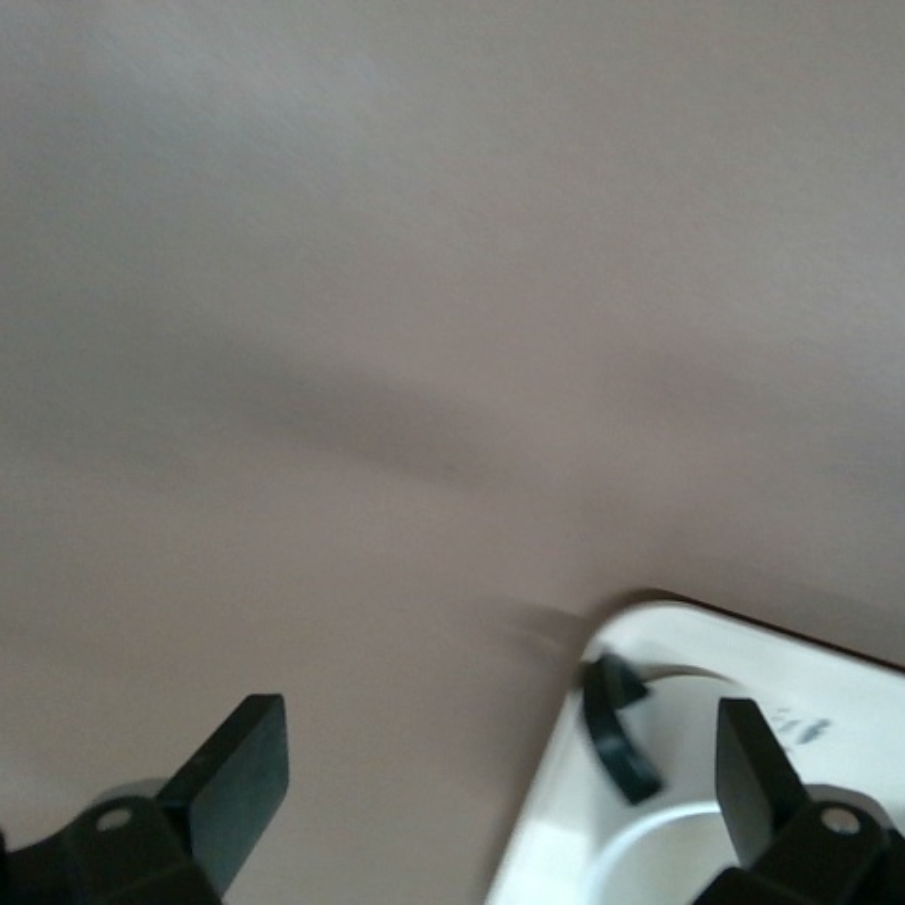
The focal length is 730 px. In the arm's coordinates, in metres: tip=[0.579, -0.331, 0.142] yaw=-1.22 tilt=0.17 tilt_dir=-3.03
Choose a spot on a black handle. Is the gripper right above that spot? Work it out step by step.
Black handle: at (613, 687)
Going straight down, the gripper lands at: (536, 520)
Error right in the picture: about 0.030 m
Error up in the picture: about -0.051 m
Picture right, in the arm's axes = (cos(yaw), sin(yaw)) = (cos(-1.22), sin(-1.22)) = (0.344, -0.939)
Picture up, in the arm's axes = (-sin(yaw), cos(yaw)) = (0.939, 0.344)
Move = error right * picture right + error up * picture up = 0.030 * (0.344, -0.939) + (-0.051) * (0.939, 0.344) = (-0.038, -0.046) m
Goal = tip + move = (0.579, -0.331) + (-0.038, -0.046) = (0.541, -0.377) m
Length of the move = sqrt((-0.038)^2 + (-0.046)^2) = 0.060 m
Lined up (within 0.02 m)? 0.060 >= 0.02, so no
